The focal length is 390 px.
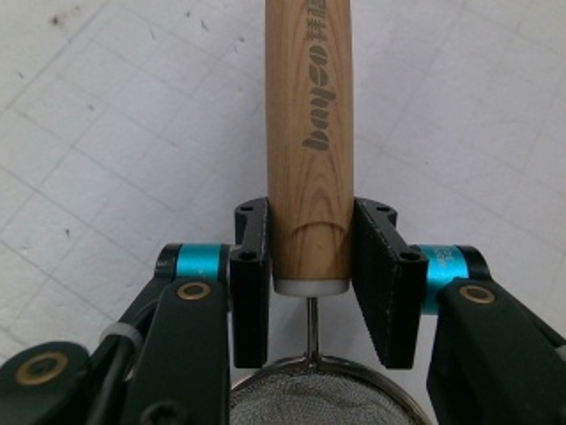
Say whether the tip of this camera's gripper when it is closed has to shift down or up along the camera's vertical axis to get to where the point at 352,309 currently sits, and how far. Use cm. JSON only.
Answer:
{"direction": "down", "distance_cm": 2.3}

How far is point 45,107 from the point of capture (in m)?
0.142

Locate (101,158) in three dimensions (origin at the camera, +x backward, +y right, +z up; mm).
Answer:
(-137, -66, 20)

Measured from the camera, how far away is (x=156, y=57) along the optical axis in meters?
0.150

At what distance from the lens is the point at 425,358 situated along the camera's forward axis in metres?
0.107

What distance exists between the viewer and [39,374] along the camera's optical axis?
0.168 feet

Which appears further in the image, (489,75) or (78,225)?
(489,75)

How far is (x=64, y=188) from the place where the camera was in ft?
0.436

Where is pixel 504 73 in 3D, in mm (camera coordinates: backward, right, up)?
(-157, 90, 57)

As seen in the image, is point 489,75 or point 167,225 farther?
point 489,75

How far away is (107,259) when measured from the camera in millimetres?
127

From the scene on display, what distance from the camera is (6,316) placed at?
0.120m

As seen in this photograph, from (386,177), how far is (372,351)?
60 mm

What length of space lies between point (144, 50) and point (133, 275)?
0.089m

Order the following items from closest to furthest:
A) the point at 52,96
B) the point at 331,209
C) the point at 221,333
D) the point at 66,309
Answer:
the point at 221,333 → the point at 331,209 → the point at 66,309 → the point at 52,96

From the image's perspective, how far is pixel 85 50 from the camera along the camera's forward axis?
0.150 m

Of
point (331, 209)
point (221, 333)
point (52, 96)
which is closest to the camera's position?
point (221, 333)

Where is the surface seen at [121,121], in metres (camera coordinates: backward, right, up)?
(-0.142, -0.061, 0.034)

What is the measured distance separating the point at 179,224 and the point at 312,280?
0.064 m

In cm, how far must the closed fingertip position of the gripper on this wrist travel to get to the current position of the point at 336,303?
2.5

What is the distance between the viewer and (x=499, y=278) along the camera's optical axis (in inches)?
5.22

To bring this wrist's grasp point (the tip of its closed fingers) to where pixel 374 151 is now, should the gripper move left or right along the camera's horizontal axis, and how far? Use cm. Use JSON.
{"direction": "right", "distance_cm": 2.7}

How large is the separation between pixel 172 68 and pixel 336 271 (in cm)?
10.9

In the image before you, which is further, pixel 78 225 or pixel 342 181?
pixel 78 225

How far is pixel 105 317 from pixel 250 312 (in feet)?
0.239

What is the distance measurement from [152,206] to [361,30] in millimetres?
110

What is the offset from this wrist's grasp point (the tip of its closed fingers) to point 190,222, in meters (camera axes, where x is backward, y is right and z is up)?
(-0.018, -0.039, 0.004)
